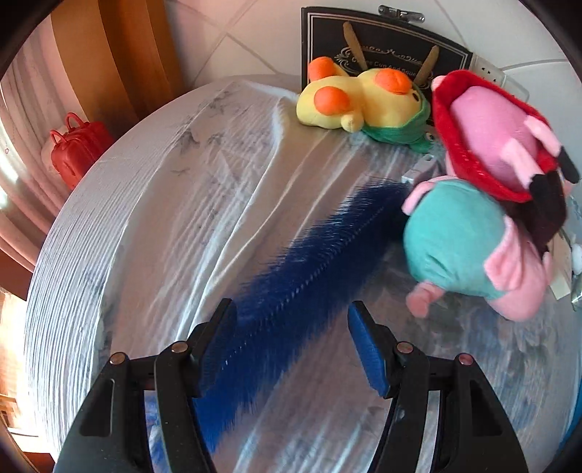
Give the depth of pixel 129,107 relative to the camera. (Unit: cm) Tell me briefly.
Looking through the camera, pixel 129,107 is about 39.4 cm away.
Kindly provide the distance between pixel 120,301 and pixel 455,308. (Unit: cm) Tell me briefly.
Pixel 455,308 lies at a distance from pixel 120,301 of about 32.5 cm.
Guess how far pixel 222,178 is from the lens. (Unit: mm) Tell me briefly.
The camera is separated from pixel 222,178 by 247 mm.
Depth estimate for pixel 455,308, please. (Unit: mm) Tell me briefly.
Pixel 455,308 is at a depth of 162 mm.
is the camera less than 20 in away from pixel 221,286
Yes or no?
yes
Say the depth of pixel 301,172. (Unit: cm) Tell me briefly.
In camera coordinates, pixel 301,172 has a depth of 24.6 cm.
